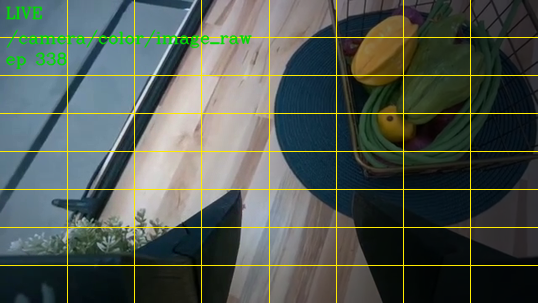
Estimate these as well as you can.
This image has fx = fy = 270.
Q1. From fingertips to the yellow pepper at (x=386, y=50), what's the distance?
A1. 12.2 inches

